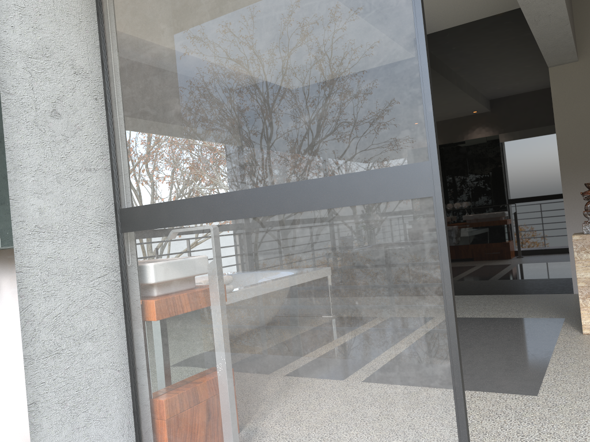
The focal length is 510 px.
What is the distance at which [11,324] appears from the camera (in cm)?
254

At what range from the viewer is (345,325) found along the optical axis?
4.47 ft

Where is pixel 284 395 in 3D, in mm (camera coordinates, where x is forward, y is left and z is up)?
(2284, 48, -805)

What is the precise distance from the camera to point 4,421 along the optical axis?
2606mm

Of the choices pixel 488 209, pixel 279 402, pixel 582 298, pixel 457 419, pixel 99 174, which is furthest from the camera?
pixel 488 209

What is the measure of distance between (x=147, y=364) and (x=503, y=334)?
8.66 ft

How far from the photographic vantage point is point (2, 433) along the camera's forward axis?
8.60ft

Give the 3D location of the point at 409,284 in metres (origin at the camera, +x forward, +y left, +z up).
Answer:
(1.66, -0.37, -0.22)

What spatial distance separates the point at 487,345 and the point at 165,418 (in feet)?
7.36

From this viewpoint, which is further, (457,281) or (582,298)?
(457,281)

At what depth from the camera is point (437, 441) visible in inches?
127

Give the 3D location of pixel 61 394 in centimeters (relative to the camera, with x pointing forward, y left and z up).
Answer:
(173, 79, -61)

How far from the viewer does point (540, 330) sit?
382 centimetres

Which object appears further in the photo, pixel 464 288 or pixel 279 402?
pixel 464 288

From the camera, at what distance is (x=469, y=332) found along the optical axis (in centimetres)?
397

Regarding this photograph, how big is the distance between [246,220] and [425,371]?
1307 millimetres

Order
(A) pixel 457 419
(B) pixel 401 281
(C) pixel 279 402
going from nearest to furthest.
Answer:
1. (A) pixel 457 419
2. (B) pixel 401 281
3. (C) pixel 279 402

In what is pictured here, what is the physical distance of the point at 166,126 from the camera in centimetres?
360

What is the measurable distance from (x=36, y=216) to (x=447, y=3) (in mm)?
4601

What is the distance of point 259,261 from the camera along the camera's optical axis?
145 centimetres

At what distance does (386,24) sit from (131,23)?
6.86ft

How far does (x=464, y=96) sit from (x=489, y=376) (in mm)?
3650

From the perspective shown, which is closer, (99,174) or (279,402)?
(99,174)
